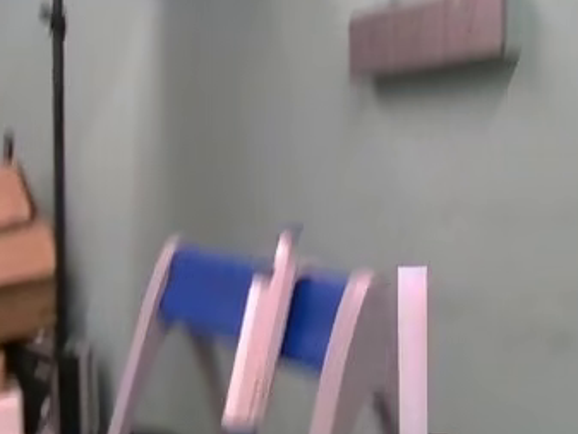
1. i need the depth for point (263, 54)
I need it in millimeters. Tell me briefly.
Around 1180 mm.
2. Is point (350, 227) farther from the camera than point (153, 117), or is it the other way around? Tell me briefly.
Point (153, 117), by depth.
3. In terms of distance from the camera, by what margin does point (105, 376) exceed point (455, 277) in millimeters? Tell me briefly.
Close to 917 mm.
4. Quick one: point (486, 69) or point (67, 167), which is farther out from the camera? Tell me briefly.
Point (67, 167) is further.
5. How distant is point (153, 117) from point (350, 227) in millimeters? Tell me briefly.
About 673 mm apart.
